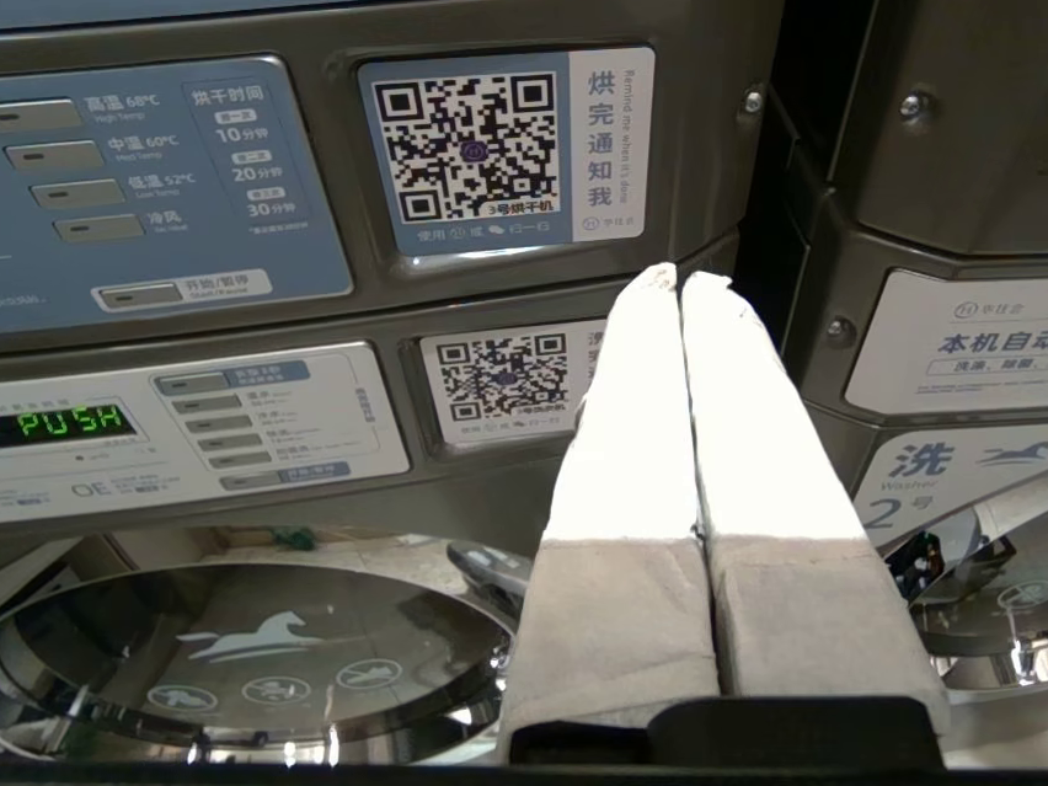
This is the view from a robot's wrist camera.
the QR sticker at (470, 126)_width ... 6.1 centimetres.
